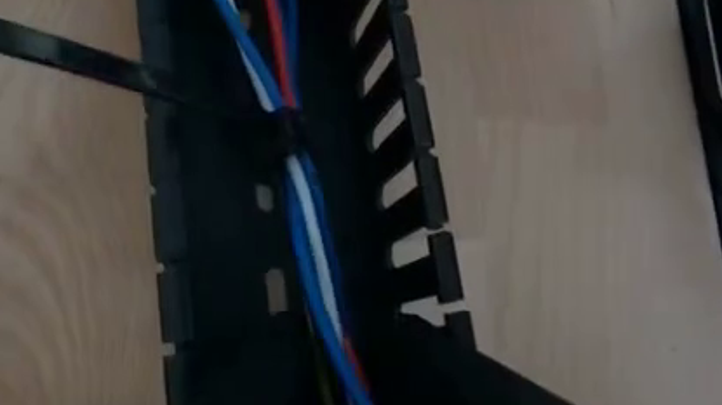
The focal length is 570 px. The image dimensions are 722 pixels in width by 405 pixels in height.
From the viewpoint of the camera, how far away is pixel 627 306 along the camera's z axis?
0.16 m

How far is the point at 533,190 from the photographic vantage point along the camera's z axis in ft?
0.54

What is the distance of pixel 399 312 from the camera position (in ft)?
0.39

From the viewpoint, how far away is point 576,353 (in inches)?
6.04

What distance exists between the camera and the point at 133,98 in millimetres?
140

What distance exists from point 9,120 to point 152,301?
2.24 inches

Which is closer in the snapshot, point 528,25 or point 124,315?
point 124,315

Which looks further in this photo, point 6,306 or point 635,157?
point 635,157

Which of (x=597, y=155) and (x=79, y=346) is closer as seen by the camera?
(x=79, y=346)

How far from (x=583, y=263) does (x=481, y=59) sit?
6.5 cm

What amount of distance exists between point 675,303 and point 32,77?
0.18 metres

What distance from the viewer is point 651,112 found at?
182mm

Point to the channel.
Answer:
(260, 270)

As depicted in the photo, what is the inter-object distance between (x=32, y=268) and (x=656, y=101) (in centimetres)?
18.2

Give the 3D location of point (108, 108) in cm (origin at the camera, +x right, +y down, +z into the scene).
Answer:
(-6.4, -2.4, 13.7)

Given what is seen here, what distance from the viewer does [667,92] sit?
18.5cm

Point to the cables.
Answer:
[300,226]

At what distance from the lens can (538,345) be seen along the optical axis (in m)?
0.15

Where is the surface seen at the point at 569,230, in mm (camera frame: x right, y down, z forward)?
(57, 8, 163)
